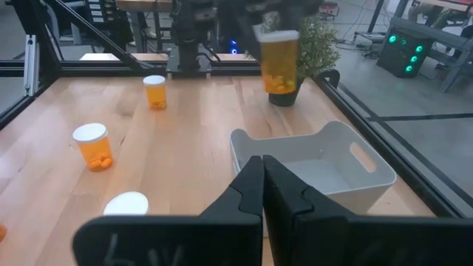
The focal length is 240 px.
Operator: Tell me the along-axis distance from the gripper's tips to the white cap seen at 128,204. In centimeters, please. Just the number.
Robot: 12
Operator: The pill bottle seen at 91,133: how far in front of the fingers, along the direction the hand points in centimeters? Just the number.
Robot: 24
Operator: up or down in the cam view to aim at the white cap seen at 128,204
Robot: down
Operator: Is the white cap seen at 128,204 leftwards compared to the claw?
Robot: yes
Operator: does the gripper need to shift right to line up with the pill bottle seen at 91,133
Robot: no
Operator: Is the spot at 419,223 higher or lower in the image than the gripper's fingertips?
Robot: lower
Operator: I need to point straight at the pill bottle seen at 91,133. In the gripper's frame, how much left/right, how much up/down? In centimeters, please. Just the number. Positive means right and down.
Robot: (-23, 7)
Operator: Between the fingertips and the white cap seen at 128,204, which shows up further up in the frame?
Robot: the fingertips
